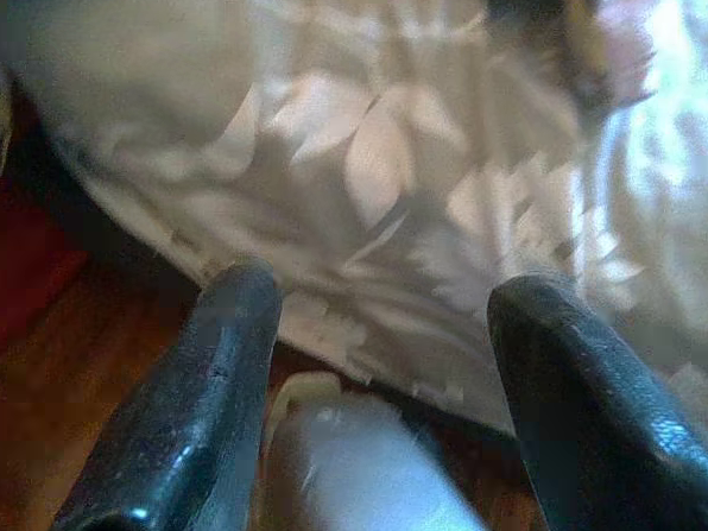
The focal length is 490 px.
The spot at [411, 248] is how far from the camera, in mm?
222 mm.

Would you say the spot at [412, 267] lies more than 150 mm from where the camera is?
Yes.

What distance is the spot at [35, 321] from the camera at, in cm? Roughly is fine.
53 cm.

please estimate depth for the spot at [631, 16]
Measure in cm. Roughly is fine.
16 cm.

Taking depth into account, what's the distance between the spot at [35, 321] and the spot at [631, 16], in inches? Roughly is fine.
24 in.

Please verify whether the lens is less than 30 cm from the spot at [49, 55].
Yes.

